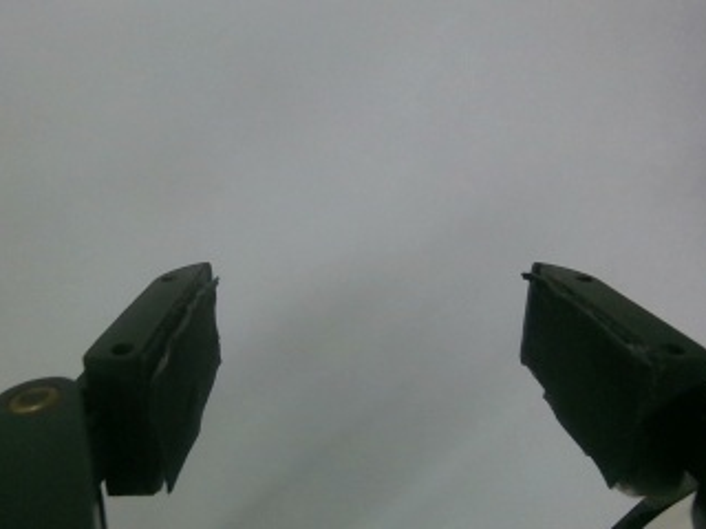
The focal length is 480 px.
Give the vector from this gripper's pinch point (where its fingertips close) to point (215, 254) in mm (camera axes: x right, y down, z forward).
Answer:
(-60, -11, 81)

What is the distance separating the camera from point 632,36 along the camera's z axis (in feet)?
0.936

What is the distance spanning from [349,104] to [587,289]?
0.158m

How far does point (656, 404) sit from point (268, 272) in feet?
0.504

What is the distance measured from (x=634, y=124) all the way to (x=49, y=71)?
296 millimetres

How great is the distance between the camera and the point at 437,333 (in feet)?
0.748

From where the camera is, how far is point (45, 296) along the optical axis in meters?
0.170

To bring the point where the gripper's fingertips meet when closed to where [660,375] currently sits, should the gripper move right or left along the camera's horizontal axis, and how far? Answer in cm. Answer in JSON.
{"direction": "right", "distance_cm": 4.0}

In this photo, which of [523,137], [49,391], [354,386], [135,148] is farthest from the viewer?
[523,137]

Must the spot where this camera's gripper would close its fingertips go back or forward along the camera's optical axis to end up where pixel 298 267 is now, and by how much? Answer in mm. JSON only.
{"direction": "forward", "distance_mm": 93}

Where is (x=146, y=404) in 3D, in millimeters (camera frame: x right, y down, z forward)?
(-29, 20, 66)

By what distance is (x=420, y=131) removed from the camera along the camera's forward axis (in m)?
0.232

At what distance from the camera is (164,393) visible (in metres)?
0.070

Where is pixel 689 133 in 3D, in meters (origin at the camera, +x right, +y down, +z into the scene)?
(0.199, -0.078, 0.296)

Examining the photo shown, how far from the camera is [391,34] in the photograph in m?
0.230

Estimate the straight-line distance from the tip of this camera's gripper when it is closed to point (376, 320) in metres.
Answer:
0.106

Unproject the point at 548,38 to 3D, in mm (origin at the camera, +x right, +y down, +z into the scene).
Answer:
(105, -122, 264)

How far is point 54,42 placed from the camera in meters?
0.177

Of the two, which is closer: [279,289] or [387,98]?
[279,289]

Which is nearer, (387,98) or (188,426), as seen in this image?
(188,426)

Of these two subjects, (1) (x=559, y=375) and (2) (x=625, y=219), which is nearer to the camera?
(1) (x=559, y=375)

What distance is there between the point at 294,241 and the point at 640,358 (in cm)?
15.2

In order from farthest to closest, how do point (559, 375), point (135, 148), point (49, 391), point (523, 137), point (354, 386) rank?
point (523, 137)
point (354, 386)
point (135, 148)
point (559, 375)
point (49, 391)

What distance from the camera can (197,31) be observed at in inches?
7.74

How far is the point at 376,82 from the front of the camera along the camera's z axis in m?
0.225

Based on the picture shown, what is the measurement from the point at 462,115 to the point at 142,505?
224 millimetres

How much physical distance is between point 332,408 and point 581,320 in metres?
0.142
